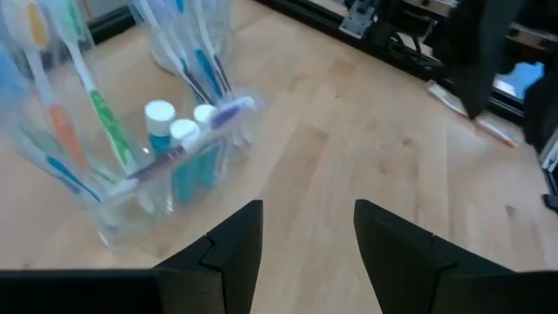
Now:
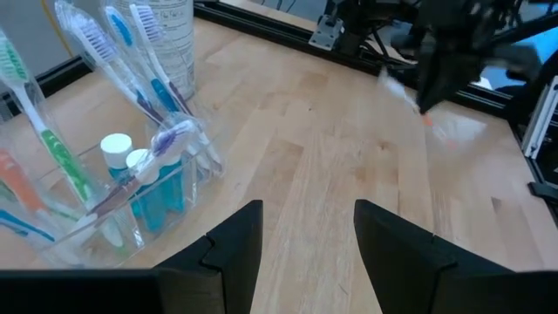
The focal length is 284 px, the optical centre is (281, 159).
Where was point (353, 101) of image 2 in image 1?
[379, 93]
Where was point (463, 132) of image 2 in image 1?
[483, 137]
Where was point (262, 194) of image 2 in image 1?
[287, 177]
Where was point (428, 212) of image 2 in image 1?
[445, 213]
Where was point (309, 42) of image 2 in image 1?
[340, 27]
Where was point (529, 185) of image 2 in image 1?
[544, 196]
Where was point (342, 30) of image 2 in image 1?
[375, 18]
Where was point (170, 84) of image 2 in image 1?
[214, 56]
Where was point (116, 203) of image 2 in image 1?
[160, 171]
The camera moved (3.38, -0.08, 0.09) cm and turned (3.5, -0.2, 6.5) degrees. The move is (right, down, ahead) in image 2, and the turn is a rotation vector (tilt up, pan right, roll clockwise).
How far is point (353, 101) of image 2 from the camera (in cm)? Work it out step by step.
In image 1: (379, 93)
Lens distortion: small
With the camera's turn undone = (379, 93) rotated by (-3.5, 0.2, -6.5) degrees = (372, 100)
Disparity in x = 372 - 353 = 19 px
Pixels from centre = 372 - 281 = 91 px
Depth = (focal length * move right - pixels from centre * move ahead) / disparity = (284 * 3.38 - 91 * 0.09) / 19 = (959.92 - 8.19) / 19 = 951.73 / 19 = 50.1 cm
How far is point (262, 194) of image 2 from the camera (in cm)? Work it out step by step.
In image 1: (287, 177)
Lens distortion: small
With the camera's turn undone = (287, 177) rotated by (-3.5, 0.2, -6.5) degrees = (291, 194)
Disparity in x = 291 - 262 = 29 px
Pixels from centre = 291 - 281 = 10 px
Depth = (focal length * move right - pixels from centre * move ahead) / disparity = (284 * 3.38 - 10 * 0.09) / 29 = (959.92 - 0.9) / 29 = 959.02 / 29 = 33.1 cm
